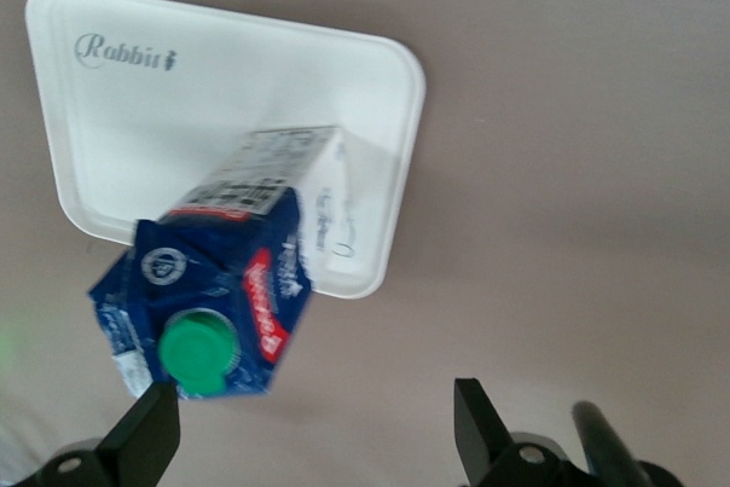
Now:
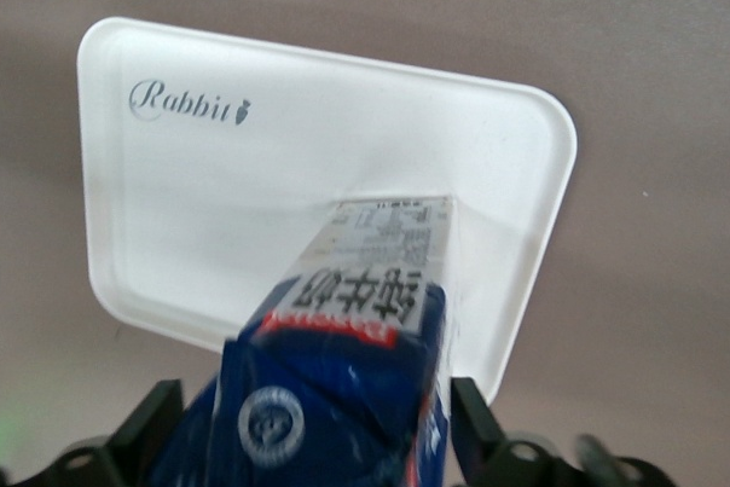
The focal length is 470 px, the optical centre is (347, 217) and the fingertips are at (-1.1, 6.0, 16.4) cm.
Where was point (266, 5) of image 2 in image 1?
out of view
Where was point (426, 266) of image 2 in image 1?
[292, 175]
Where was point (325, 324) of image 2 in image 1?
[203, 210]
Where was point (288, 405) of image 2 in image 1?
[175, 254]
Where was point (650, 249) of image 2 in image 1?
[488, 163]
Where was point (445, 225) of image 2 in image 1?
[320, 147]
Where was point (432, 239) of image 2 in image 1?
[306, 157]
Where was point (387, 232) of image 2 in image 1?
[277, 154]
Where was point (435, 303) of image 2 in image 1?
[287, 198]
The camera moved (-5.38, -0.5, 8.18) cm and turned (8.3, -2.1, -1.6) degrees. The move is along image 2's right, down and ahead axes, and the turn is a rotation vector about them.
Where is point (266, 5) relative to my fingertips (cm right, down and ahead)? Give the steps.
Match in image 1: out of view, so can't triangulate
Depth by eye ≈ 26.9 cm
Right of the camera = (x - centre x) * depth / focal length = (266 - 347) * 26.9 / 470 = -4.6 cm
Down from the camera = (y - centre y) * depth / focal length = (5 - 217) * 26.9 / 470 = -12.1 cm
From the fingertips = (right, down, depth) - fingertips = (-4.6, -12.1, 26.9) - (-1.1, 6.0, 16.4) = (-3.5, -18.1, 10.5) cm
Would closing now pinch that exact spot? no
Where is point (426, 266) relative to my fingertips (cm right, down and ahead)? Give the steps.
Match in image 1: (292, 175)
Lens distortion: small
Corrected for the turn = (292, 175) rotated by (-8.3, 2.1, 1.6) degrees = (310, 242)
Shift in x = 310 - 426 = -116 px
Pixels from centre = 310 - 347 = -37 px
Depth = (focal length * move right - pixels from centre * move ahead) / shift = (470 * (-5.38) - (-37) * 8.18) / (-116) = (-2528.6 - (-302.66)) / (-116) = -2225.94 / (-116) = 19.2 cm
Right of the camera = (x - centre x) * depth / focal length = (426 - 347) * 19.2 / 470 = 3.2 cm
Down from the camera = (y - centre y) * depth / focal length = (266 - 217) * 19.2 / 470 = 2.0 cm
From the fingertips = (right, down, depth) - fingertips = (3.2, 2.0, 19.2) - (-1.1, 6.0, 16.4) = (4.3, -4.0, 2.8) cm
Would closing now pinch that exact spot? no
